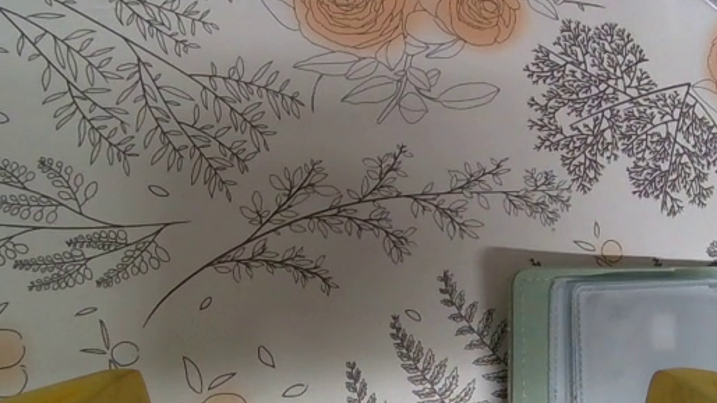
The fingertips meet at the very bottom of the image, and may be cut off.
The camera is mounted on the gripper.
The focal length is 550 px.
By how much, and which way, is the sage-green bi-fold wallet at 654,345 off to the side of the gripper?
right: 7.2 cm

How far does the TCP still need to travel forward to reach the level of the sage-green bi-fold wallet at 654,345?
5.6 cm

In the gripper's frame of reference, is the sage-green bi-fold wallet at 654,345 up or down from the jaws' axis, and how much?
down: 4.0 cm

